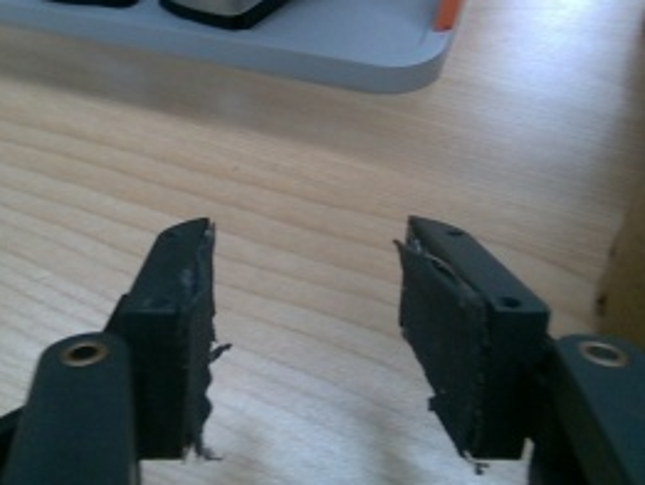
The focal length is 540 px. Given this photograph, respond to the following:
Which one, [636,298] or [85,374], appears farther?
[636,298]

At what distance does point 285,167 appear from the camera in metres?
0.19

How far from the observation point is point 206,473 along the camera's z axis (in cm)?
12.4

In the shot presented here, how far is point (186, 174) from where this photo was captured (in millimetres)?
184

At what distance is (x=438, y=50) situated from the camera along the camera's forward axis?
209mm

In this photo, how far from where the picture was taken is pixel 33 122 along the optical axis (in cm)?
20.3

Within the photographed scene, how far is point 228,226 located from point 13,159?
9.2 centimetres

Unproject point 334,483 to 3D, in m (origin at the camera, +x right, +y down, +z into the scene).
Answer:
(0.002, 0.055, 0.124)

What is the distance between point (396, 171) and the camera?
186mm

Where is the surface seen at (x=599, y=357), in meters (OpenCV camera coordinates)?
(0.035, 0.014, 0.072)

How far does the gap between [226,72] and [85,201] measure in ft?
0.27

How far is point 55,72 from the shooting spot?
22.3cm

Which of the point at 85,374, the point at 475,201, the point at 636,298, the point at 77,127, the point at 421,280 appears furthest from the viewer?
the point at 77,127

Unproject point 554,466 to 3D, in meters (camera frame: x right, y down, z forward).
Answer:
(0.029, 0.028, 0.071)

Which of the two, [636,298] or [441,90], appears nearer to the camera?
[636,298]

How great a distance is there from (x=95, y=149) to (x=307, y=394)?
0.12m

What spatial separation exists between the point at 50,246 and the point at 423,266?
0.13m

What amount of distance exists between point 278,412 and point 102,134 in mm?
128

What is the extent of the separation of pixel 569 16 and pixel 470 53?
0.05 metres

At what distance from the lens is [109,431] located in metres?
0.05

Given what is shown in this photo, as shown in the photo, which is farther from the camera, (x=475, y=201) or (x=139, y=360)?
(x=475, y=201)

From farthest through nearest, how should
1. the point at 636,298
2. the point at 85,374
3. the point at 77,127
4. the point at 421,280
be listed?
the point at 77,127, the point at 636,298, the point at 421,280, the point at 85,374

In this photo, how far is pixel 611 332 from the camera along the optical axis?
138 millimetres
